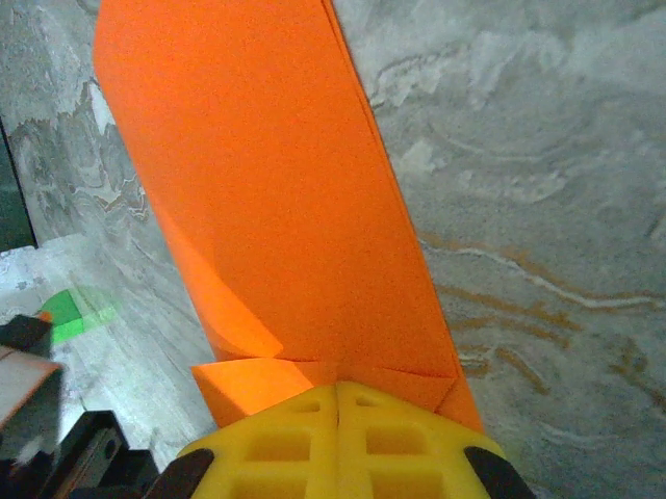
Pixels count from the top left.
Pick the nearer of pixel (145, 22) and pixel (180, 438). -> Pixel (145, 22).
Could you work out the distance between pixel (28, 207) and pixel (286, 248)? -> 38.7 cm.
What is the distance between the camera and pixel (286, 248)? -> 9.1 cm.
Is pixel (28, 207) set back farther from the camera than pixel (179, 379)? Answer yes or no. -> Yes.
